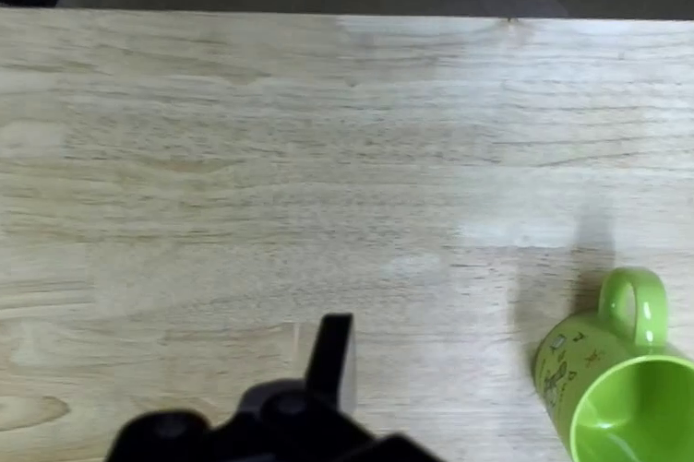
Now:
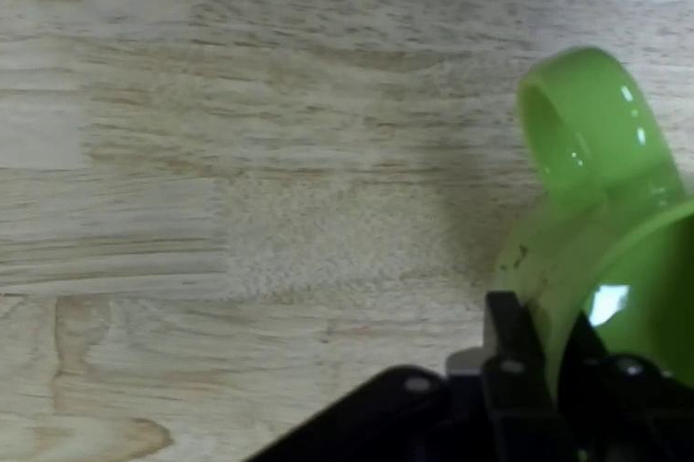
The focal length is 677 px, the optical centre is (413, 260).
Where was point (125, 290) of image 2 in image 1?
[33, 315]
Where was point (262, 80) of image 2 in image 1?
[111, 180]
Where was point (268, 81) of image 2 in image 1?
[115, 181]
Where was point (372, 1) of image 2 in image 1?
[179, 128]
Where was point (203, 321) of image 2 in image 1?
[84, 334]
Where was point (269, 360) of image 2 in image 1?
[129, 357]
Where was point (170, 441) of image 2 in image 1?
[68, 410]
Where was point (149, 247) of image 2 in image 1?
[46, 288]
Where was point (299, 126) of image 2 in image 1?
[138, 209]
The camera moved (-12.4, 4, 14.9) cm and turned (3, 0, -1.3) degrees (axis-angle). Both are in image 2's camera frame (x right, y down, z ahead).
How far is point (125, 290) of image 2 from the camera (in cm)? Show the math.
Same point in image 1: (33, 315)
Lens distortion: small
Corrected for the turn = (33, 315) rotated by (-3, 0, 1.3) degrees = (29, 342)
Disparity in x = 29 − 125 = -96 px
Pixels from centre = 29 − 413 = -384 px
Depth = (focal length × move right − pixels from centre × move ahead) / disparity = (677 × (-12.4) − (-384) × 14.9) / (-96) = (-8394.8 − (-5721.6)) / (-96) = -2673.2 / (-96) = 27.8 cm
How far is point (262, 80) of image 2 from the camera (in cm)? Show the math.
Same point in image 1: (111, 180)
Lens distortion: small
Corrected for the turn = (111, 180) rotated by (-3, 0, 1.3) degrees = (114, 209)
Disparity in x = 114 − 262 = -148 px
Pixels from centre = 114 − 413 = -299 px
Depth = (focal length × move right − pixels from centre × move ahead) / disparity = (677 × (-12.4) − (-299) × 14.9) / (-148) = (-8394.8 − (-4455.1)) / (-148) = -3939.7 / (-148) = 26.6 cm
